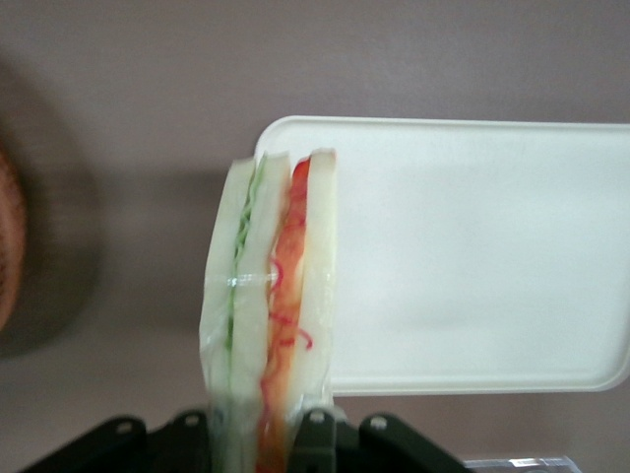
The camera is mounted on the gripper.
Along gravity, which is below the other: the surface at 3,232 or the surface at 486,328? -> It's the surface at 486,328.
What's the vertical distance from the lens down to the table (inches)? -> The camera is at 13.2 inches.
